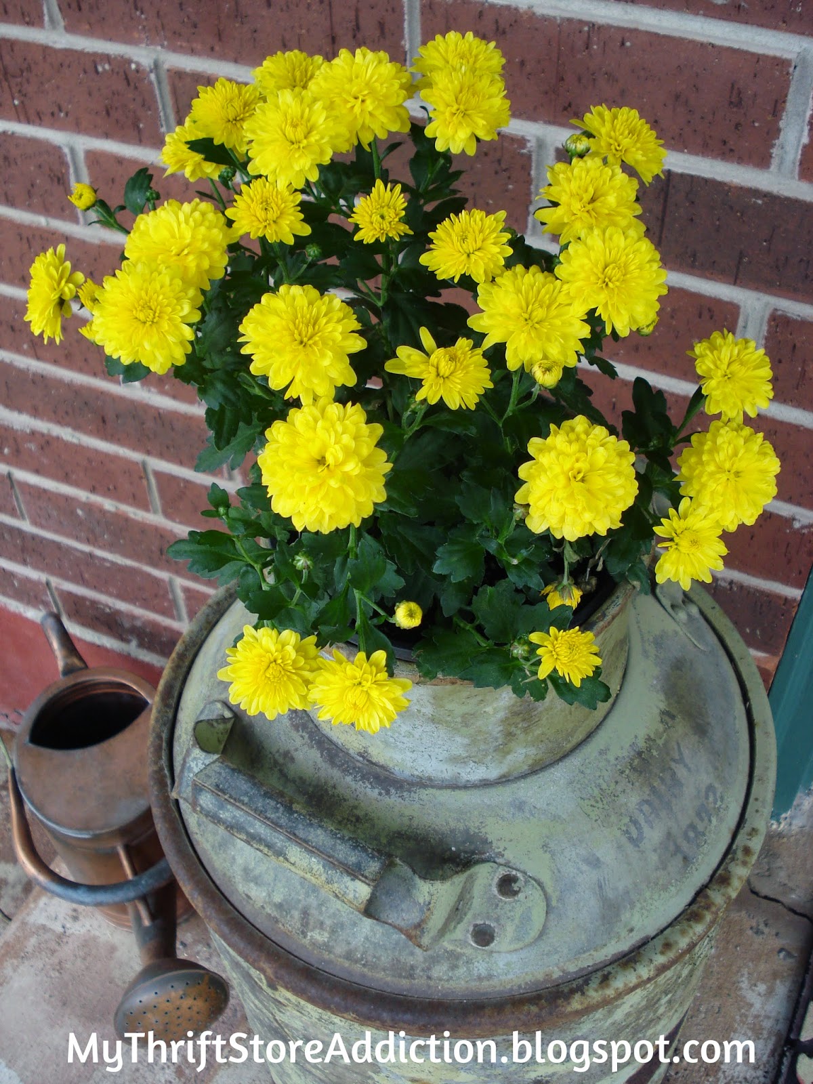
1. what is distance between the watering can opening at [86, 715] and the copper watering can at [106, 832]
Around 0.134 m.
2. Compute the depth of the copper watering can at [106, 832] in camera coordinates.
Around 1.068 m.
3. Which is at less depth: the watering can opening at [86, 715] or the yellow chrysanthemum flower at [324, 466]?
The yellow chrysanthemum flower.
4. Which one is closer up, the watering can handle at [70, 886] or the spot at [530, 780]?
The spot at [530, 780].
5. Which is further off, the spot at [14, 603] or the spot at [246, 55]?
The spot at [14, 603].
